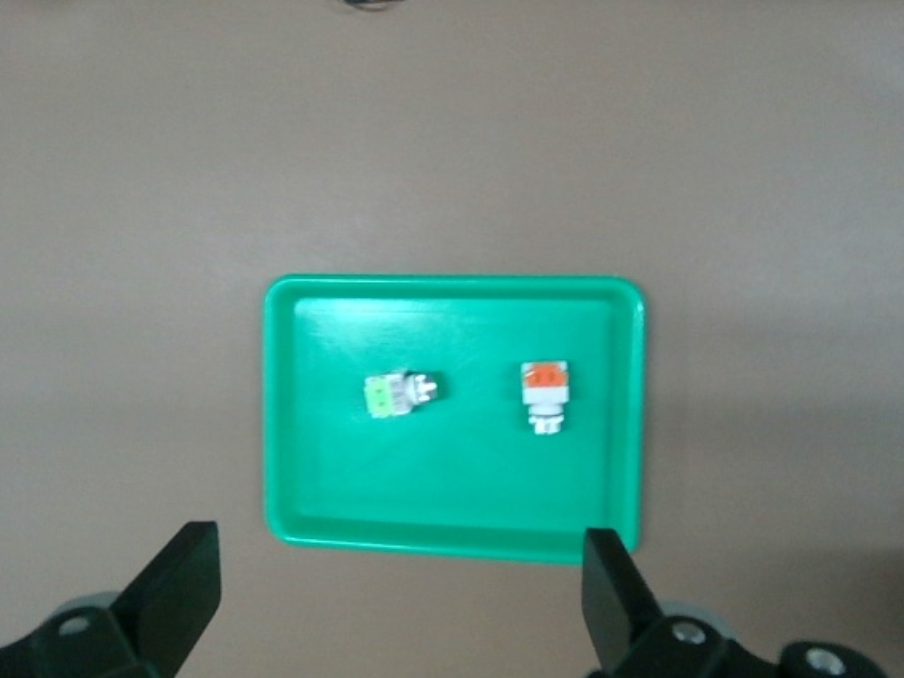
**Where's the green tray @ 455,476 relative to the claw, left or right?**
right

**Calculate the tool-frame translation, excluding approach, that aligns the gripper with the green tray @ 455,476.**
2.3 cm right, then 10.9 cm down

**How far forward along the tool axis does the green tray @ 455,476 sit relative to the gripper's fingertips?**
40.3 cm

